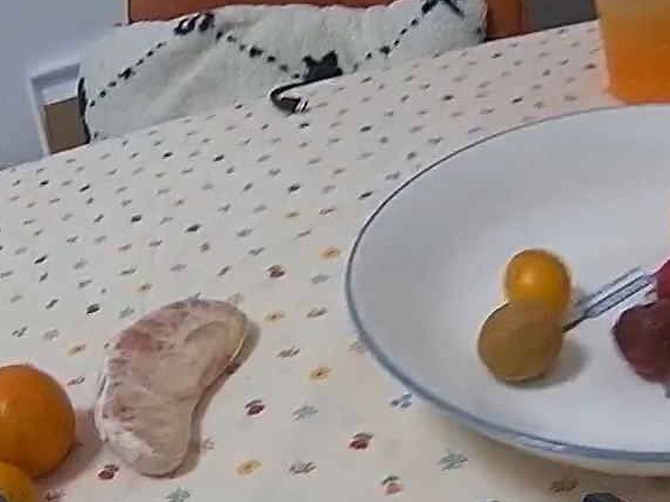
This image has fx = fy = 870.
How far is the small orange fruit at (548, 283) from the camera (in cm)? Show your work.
True size ≈ 2.5 cm
Opposite edges: (505, 267), (572, 293)
Size in pixels = √((572 − 505)² + (293 − 267)²) = 72 px
Depth = focal length × true size / size in pixels = 870 × 2.5 / 72 = 30.2 cm
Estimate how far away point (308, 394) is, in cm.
31.0
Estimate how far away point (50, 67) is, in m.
1.80
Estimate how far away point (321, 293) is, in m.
0.36
